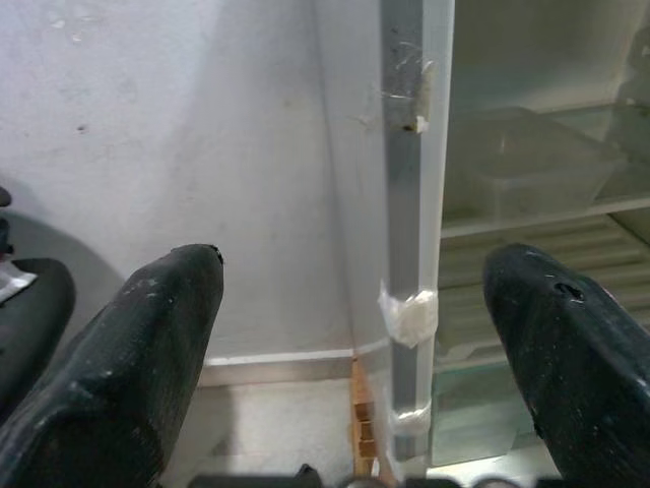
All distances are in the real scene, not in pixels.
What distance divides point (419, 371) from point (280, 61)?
47.0cm

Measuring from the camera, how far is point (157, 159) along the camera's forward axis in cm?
66.9

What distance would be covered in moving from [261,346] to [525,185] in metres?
0.725

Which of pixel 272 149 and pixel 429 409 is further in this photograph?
pixel 272 149

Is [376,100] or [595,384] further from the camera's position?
[376,100]

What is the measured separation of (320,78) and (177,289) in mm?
576

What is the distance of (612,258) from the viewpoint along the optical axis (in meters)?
0.519

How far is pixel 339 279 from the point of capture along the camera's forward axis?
31.99 inches

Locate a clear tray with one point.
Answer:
(528,164)

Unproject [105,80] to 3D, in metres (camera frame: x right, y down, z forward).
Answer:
(-0.328, -0.240, 0.597)

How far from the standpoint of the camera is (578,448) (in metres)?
0.067

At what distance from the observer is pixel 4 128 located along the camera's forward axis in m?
0.635

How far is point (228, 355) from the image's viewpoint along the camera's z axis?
0.932m

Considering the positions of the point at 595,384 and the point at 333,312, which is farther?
the point at 333,312

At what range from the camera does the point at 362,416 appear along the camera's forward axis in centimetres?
74.3

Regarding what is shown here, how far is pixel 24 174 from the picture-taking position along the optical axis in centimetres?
68.0

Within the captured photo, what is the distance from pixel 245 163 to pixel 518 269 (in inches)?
24.76

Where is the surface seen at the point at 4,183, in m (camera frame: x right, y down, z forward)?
(-0.548, -0.104, 0.688)
